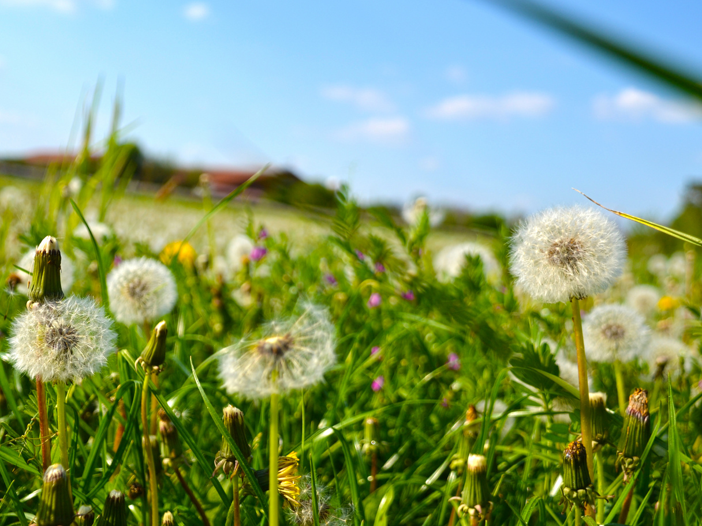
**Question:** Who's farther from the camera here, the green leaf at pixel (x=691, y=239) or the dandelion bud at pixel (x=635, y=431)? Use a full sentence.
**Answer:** Of the two, the green leaf at pixel (x=691, y=239) and the dandelion bud at pixel (x=635, y=431), the farther is the dandelion bud.

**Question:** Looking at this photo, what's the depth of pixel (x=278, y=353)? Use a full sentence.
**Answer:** Looking through the camera, pixel (x=278, y=353) is about 25.7 centimeters away.

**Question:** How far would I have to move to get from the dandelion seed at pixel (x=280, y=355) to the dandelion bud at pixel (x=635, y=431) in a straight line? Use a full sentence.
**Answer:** The Euclidean distance from the dandelion seed at pixel (x=280, y=355) to the dandelion bud at pixel (x=635, y=431) measures 14.8 centimeters.

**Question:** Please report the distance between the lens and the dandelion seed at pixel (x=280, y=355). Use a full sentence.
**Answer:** From the lens, the dandelion seed at pixel (x=280, y=355) is about 25.7 centimeters away.

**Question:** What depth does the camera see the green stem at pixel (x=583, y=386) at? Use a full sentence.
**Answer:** Measured from the camera, the green stem at pixel (x=583, y=386) is 27.6 centimeters away.

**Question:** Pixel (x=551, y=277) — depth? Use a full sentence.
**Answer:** From where the picture was taken, pixel (x=551, y=277) is about 30.9 centimeters away.

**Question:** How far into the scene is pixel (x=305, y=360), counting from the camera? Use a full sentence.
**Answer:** Relative to the camera, pixel (x=305, y=360) sits at a depth of 25.9 centimeters.

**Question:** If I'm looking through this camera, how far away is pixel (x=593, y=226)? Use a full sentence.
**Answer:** In this image, the depth of pixel (x=593, y=226) is roughly 32.1 centimeters.

